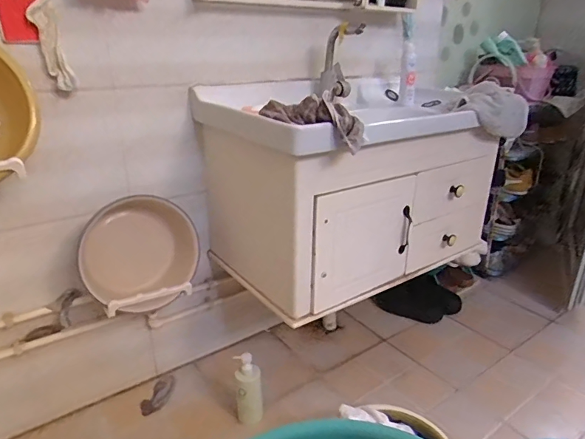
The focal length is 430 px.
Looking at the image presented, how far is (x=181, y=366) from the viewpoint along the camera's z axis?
1429 mm

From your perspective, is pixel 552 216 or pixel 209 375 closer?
pixel 209 375

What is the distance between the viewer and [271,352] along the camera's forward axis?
4.829 feet

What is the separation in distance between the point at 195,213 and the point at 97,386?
0.587 meters

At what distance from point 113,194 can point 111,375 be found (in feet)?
1.866

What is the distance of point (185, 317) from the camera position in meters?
1.380

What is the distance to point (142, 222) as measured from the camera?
1.223 meters

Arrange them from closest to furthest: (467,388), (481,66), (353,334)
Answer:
(467,388)
(353,334)
(481,66)

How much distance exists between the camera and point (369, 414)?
101.5cm

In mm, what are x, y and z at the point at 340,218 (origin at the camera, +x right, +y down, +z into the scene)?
(111, -2, 1005)

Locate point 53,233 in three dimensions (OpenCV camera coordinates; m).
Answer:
(-0.577, 0.035, 1.061)

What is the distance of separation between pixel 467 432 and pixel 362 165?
33.24 inches

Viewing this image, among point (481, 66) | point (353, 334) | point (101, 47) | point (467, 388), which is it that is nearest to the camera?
point (101, 47)

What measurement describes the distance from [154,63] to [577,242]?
2.196 metres

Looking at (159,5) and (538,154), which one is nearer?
(159,5)

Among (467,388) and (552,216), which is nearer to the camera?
(467,388)

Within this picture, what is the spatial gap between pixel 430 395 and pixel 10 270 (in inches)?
47.91

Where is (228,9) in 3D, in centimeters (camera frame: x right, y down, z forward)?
(-16.5, -54.1, 113.2)

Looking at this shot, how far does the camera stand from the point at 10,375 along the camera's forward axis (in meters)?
1.125

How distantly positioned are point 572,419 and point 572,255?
1.270 metres

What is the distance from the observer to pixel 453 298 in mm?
1754

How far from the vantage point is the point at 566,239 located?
7.163ft

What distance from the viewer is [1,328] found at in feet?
3.473
